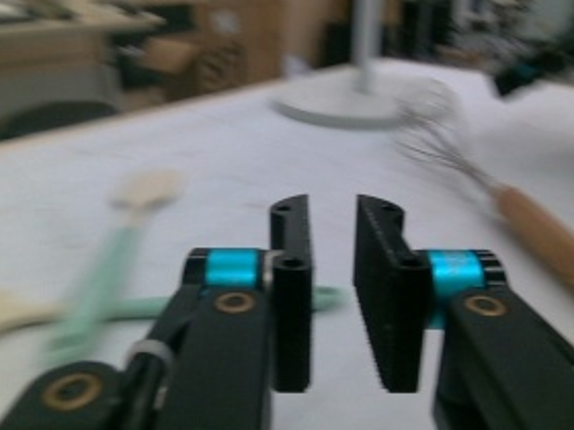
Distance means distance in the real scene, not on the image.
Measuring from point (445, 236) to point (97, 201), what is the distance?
0.23 meters

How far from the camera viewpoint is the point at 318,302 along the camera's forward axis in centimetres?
20.6

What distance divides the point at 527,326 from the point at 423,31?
367.4 centimetres

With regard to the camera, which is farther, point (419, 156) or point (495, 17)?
point (495, 17)

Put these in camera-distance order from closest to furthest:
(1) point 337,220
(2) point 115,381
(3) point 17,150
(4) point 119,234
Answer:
(2) point 115,381, (4) point 119,234, (1) point 337,220, (3) point 17,150

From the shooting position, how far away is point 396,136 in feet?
1.35

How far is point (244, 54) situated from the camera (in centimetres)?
188.5

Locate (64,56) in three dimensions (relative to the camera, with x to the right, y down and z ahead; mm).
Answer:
(-1004, -717, 1997)

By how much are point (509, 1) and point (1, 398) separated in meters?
5.11

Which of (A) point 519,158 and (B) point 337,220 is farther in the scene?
(A) point 519,158

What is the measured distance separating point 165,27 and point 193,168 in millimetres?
2591

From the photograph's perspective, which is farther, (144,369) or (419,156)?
(419,156)

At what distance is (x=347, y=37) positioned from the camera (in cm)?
308.8

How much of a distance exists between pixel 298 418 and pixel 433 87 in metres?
0.47

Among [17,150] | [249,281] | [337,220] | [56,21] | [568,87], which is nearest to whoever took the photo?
[249,281]

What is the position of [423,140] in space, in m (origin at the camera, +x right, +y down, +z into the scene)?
(0.124, -0.068, 0.404)

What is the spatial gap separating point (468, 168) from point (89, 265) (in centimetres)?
27.3

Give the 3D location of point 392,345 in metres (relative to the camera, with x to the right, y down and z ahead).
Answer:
(0.019, 0.024, 0.081)

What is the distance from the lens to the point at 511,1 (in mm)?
4227

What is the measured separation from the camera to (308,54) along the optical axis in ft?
11.07

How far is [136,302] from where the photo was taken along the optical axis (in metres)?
0.21

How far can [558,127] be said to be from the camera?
0.43 m

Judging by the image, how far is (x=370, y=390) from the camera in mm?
169
